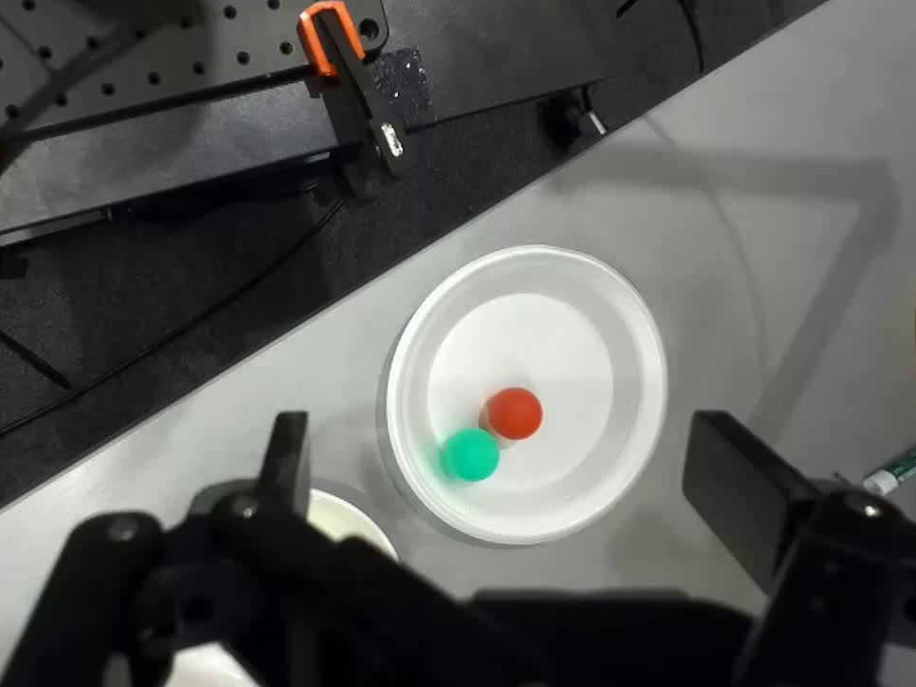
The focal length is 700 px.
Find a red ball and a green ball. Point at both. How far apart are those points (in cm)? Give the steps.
Red ball: pixel (511, 408), depth: about 50.2 cm
Green ball: pixel (468, 451), depth: about 49.6 cm
Gap in the image plane: about 4.4 cm
Depth gap = 50.2 - 49.6 = 0.6 cm
Distance = sqrt(gap in the image plane^2 + depth gap^2) = sqrt(4.4^2 + 0.6^2) = 4.4 cm
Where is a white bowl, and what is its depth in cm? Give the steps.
Pixel: (532, 321)
Edge pixels: (526, 246), (526, 543)
Span in pixels = 543 - 246 = 297 px
True span: about 22.2 cm
Depth = focal length * true span / span in pixels = 700 * 22.2 / 297 = 52.3 cm
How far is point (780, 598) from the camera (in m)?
0.09
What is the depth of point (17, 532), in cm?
47.9
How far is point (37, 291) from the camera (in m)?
1.21
